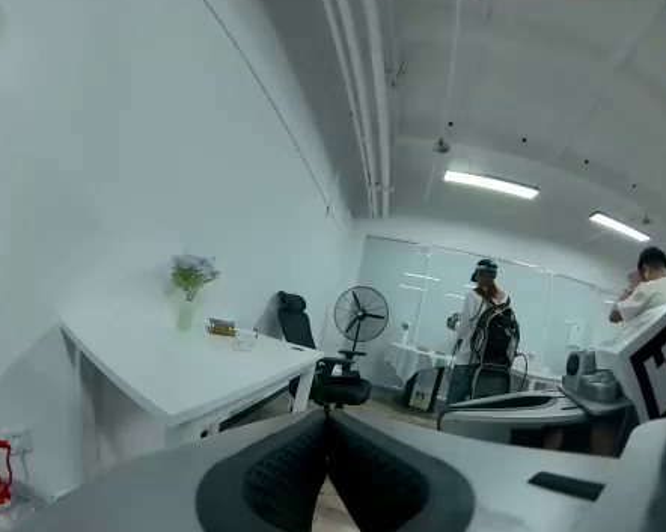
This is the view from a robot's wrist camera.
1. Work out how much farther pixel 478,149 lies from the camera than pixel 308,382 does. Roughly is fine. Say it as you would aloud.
one hundred eighty-nine centimetres
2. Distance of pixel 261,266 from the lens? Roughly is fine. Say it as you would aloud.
one hundred fifty-six centimetres
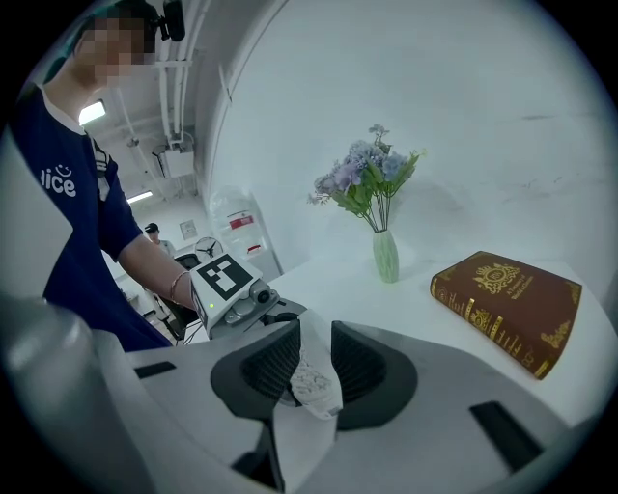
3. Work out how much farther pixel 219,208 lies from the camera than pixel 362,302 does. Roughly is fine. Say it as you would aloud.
sixty centimetres
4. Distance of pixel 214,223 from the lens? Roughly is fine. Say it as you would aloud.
ninety-three centimetres
